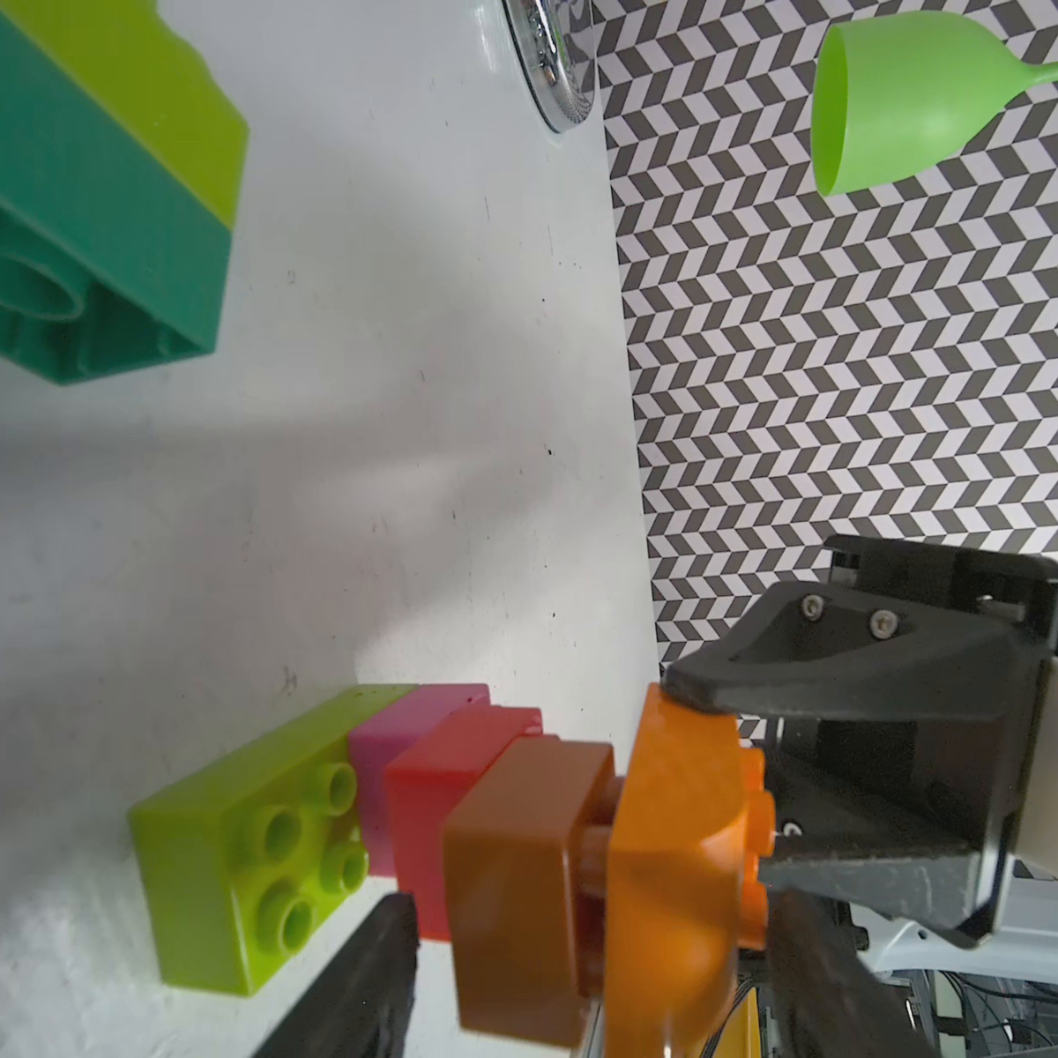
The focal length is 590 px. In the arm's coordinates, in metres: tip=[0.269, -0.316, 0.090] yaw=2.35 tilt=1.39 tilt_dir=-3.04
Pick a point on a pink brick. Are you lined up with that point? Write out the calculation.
Pink brick: at (404, 721)
Spot straight below the gripper: (308, 896)
Offset right in the picture ~ 0.012 m
Offset up in the picture ~ 0.030 m
Picture right, in the arm's axes = (cos(yaw), sin(yaw)) = (cos(2.35), sin(2.35)) = (-0.703, 0.711)
Picture up, in the arm's axes = (-sin(yaw), cos(yaw)) = (-0.711, -0.703)
Move = offset right * picture right + offset up * picture up = 0.012 * (-0.703, 0.711) + 0.030 * (-0.711, -0.703) = (-0.030, -0.013) m
Goal = tip + move = (0.269, -0.316) + (-0.030, -0.013) = (0.239, -0.329) m
Distance to move = sqrt((-0.030)**2 + (-0.013)**2) = 0.033 m
Lined up (within 0.02 m)? 0.033 >= 0.02, so no
